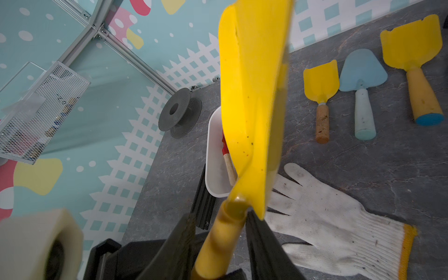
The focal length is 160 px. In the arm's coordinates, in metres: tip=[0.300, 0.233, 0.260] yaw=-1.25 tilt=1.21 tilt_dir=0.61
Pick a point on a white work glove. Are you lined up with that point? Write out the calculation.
White work glove: at (327, 218)
Spot straight below the gripper: (223, 225)
Offset right in the picture ≈ 0.035 m
Offset up in the picture ≈ 0.039 m
Picture right, in the arm's axes = (cos(yaw), sin(yaw)) = (cos(-1.25), sin(-1.25)) = (0.315, -0.949)
Picture up, in the arm's axes = (-sin(yaw), cos(yaw)) = (0.949, 0.315)
Move = offset right * picture right + offset up * picture up = 0.035 * (0.315, -0.949) + 0.039 * (0.949, 0.315) = (0.048, -0.021) m
Target = tip + move = (0.300, 0.233) + (0.048, -0.021) = (0.348, 0.212) m
Distance to move = sqrt(0.048^2 + (-0.021)^2) = 0.052 m
Lined up (within 0.02 m)? 0.052 >= 0.02, so no
